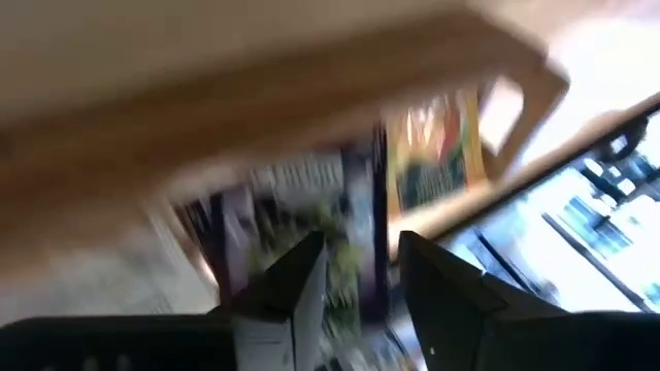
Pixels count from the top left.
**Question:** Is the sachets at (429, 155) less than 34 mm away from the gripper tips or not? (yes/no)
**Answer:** no

